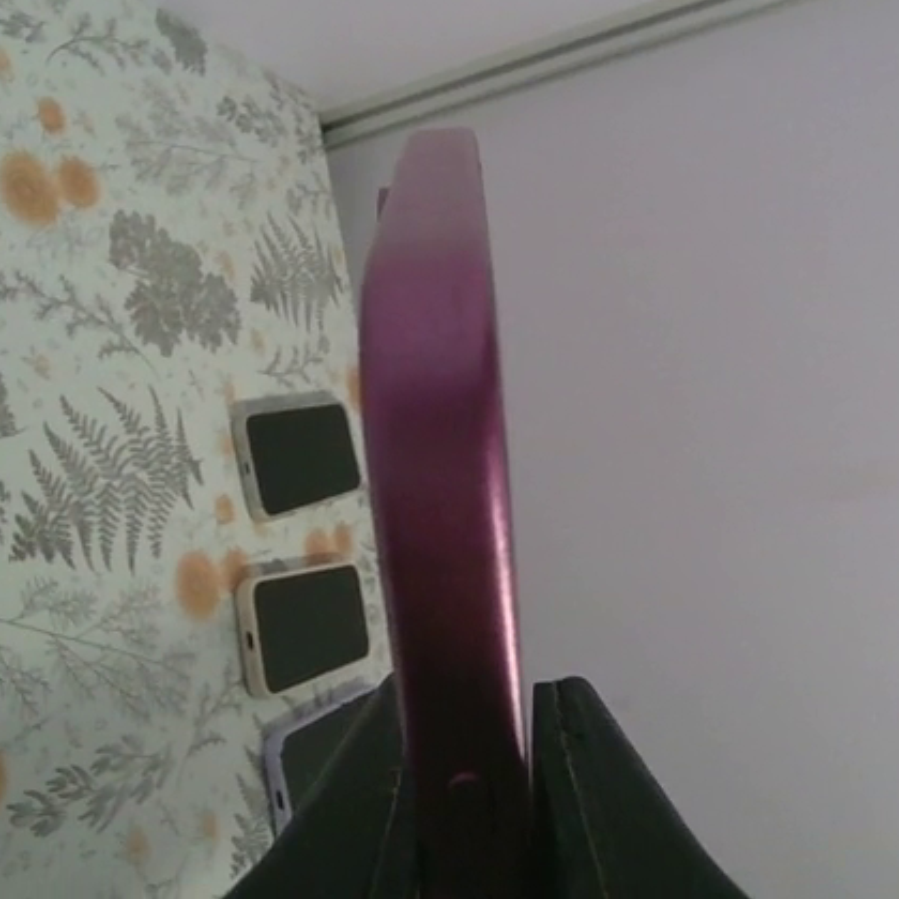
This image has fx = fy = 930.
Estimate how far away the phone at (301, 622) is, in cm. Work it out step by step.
Actual span ≈ 7.0 cm
Edges: (294, 573), (310, 679)
Apparent span = √((310 - 294)² + (679 - 573)²) = 107 px
Depth = focal length × actual span / apparent span = 930 × 7.0 / 107 = 60.8 cm
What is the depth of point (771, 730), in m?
0.777
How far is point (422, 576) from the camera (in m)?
0.055
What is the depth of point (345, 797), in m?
0.065
